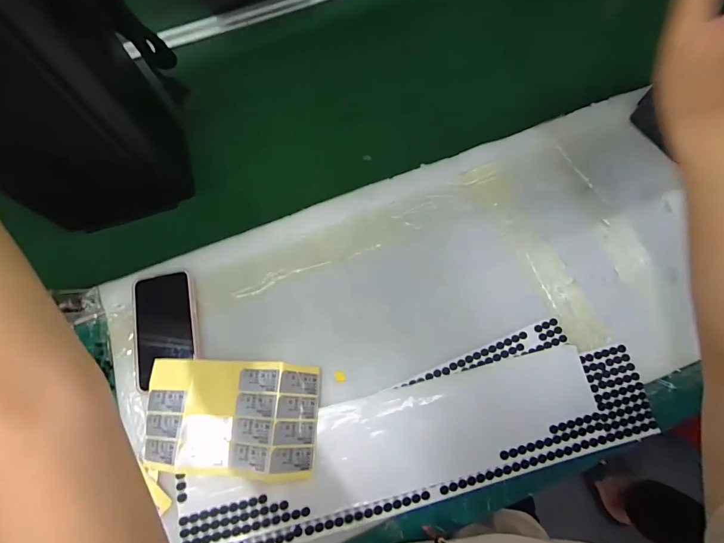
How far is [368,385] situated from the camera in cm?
45.2

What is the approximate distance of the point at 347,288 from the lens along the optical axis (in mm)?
493

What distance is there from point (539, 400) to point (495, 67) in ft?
1.884

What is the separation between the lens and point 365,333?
0.477 m

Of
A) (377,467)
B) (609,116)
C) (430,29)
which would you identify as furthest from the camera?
(430,29)

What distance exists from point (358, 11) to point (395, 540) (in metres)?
0.832

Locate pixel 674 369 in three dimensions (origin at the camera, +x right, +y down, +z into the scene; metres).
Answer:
(0.376, 0.119, 0.449)

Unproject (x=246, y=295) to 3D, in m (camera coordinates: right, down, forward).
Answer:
(-0.153, 0.031, 0.498)

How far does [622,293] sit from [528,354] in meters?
0.160

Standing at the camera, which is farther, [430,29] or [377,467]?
[430,29]

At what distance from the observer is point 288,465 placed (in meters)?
0.404

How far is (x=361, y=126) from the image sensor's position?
65.8 centimetres

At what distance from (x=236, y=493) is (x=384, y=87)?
25.43 inches

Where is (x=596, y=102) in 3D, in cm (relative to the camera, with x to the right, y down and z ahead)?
(35.8, -25.9, 57.1)

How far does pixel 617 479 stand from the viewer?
3.143ft

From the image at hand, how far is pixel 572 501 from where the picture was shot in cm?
99.7

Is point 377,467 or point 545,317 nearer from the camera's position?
point 377,467

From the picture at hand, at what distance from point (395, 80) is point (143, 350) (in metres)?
0.582

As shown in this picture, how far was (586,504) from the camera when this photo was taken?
99.7 centimetres

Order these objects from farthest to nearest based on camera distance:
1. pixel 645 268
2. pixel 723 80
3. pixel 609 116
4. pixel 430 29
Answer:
pixel 430 29, pixel 609 116, pixel 645 268, pixel 723 80

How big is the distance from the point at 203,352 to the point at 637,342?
55.2 centimetres

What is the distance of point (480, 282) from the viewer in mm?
496

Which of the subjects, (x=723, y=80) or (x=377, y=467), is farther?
(x=377, y=467)
